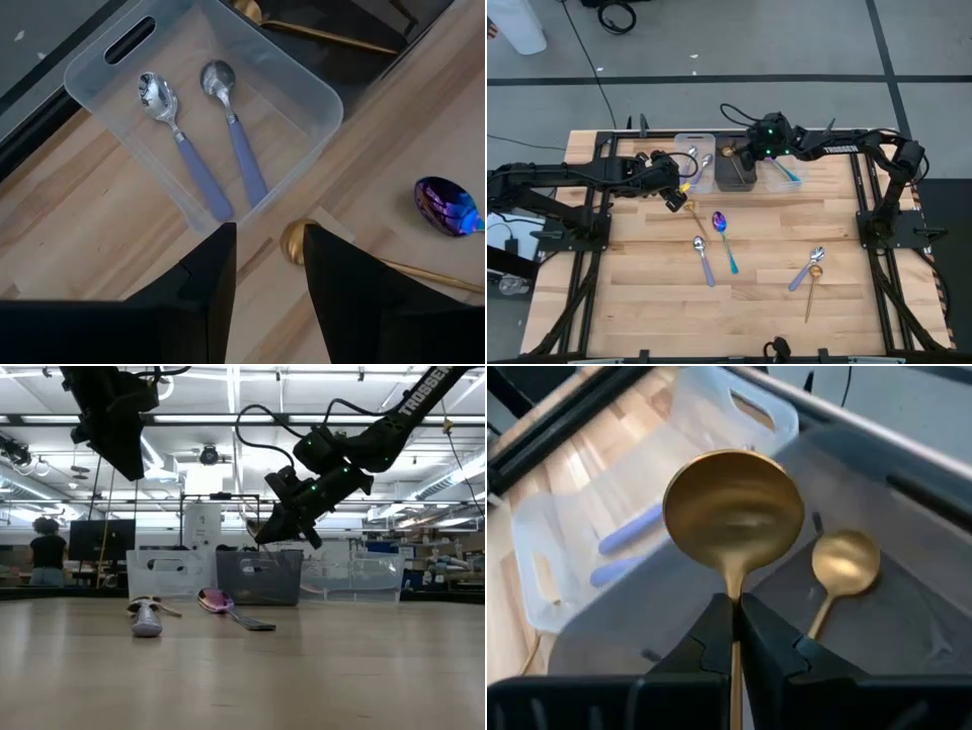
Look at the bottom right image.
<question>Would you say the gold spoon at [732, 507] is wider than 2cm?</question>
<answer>Yes.</answer>
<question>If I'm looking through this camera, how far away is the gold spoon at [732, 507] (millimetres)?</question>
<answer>106mm.</answer>
